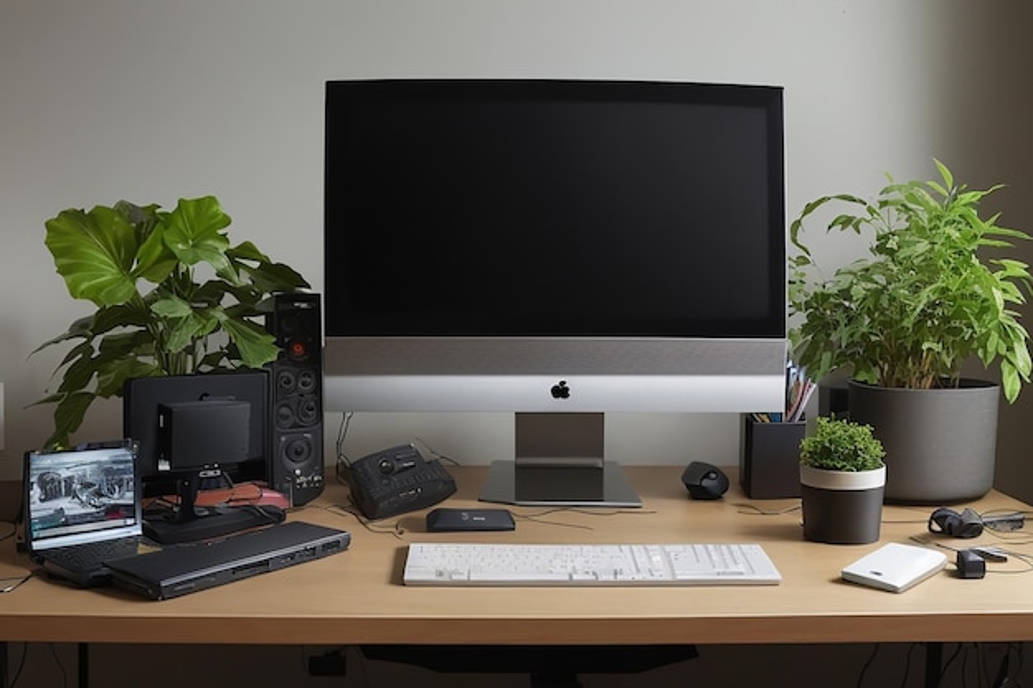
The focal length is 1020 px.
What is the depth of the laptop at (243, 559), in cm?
123.3
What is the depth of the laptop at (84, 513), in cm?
131.7
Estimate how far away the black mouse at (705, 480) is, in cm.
164.3
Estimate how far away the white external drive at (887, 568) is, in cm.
123.6
